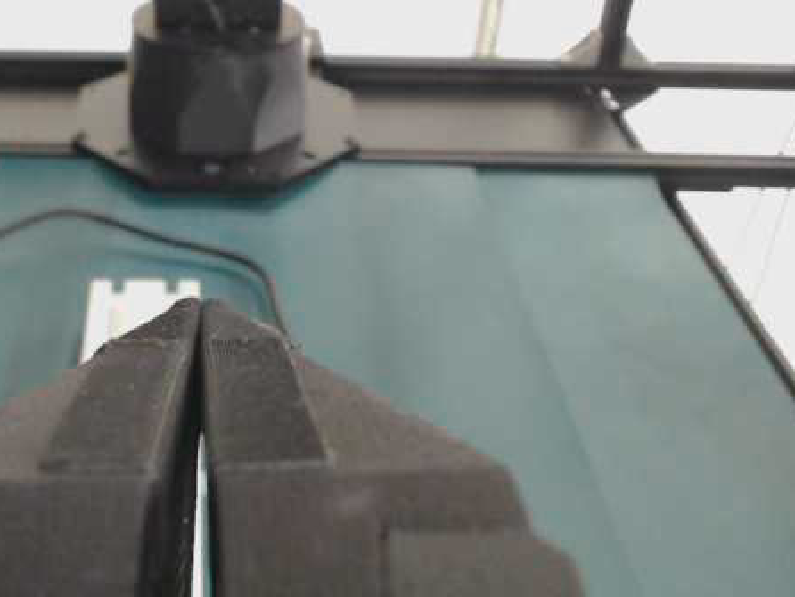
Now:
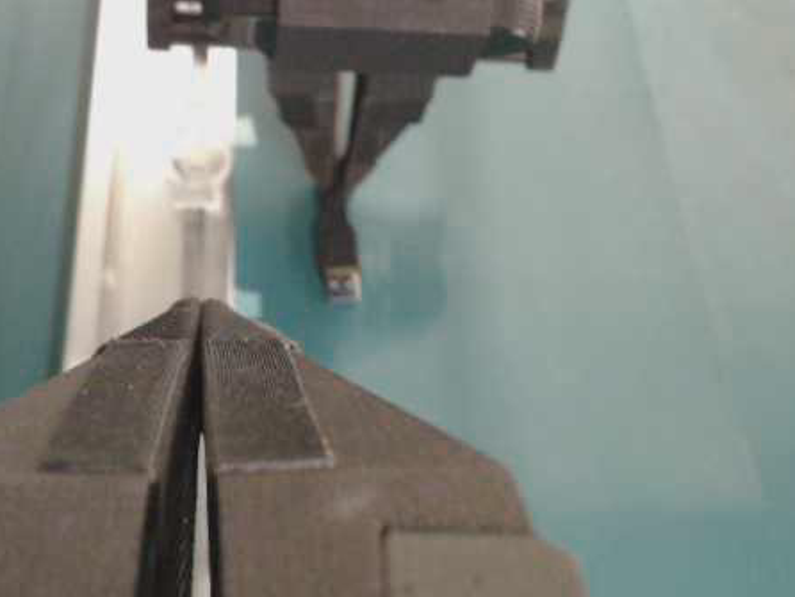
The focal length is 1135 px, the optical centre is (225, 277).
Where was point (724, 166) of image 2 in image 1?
[656, 500]
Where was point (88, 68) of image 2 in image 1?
hidden
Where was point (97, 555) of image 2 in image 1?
on the gripper
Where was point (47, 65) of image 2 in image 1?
hidden
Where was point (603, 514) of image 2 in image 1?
out of view
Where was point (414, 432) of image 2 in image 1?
on the gripper
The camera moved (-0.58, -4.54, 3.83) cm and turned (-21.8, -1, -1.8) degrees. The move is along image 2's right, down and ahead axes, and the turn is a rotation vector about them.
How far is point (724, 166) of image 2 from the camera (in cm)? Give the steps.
Same point in image 1: (656, 500)
Lens distortion: small
With the camera's turn undone = (656, 500) rotated by (21.8, 1, 1.8) degrees = (677, 77)
Parallax in y = 77 - 166 = -89 px
Pixels from centre = 77 - 277 = -200 px
Depth = (focal length * move down - pixels from centre * move ahead) / parallax = (1135 * (-4.54) - (-200) * 3.83) / (-89) = (-5152.9 - (-766)) / (-89) = -4386.9 / (-89) = 49.3 cm
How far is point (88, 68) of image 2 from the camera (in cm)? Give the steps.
Same point in image 1: hidden, so can't triangulate
Depth: about 51.9 cm
